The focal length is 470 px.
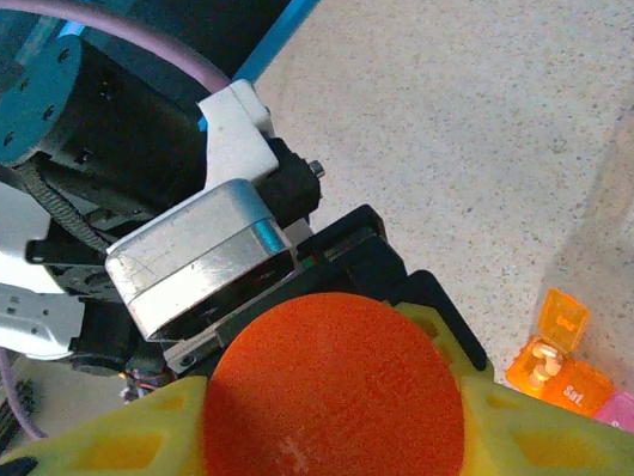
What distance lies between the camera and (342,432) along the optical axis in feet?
0.250

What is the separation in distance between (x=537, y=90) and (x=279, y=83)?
0.350 metres

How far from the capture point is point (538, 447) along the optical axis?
0.069 meters

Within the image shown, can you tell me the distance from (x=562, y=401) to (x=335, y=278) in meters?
0.212

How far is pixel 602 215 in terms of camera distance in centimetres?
33.1

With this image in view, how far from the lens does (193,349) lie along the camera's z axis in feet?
0.567

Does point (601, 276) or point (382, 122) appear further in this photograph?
point (382, 122)

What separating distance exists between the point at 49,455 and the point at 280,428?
0.108 feet

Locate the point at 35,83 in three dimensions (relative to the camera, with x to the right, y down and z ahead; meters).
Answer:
(-0.107, -0.059, 0.178)

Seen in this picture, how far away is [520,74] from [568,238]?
16.1 centimetres

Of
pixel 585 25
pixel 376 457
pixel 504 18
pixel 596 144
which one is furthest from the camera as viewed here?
pixel 504 18

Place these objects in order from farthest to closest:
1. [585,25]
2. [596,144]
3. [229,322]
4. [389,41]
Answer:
[389,41], [585,25], [596,144], [229,322]

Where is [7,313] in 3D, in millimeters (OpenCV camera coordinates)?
(-266, 65, 408)

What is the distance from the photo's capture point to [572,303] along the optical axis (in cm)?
28.2

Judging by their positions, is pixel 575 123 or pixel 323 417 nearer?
pixel 323 417

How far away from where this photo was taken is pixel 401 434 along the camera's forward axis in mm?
76

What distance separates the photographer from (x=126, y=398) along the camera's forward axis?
0.615 metres

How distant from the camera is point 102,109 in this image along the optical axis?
17.3 cm

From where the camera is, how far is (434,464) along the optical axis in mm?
75

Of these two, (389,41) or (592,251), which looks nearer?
(592,251)

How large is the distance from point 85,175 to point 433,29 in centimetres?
42.5

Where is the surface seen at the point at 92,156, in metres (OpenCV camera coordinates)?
(-0.083, -0.031, 0.175)

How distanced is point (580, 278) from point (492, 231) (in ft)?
0.252
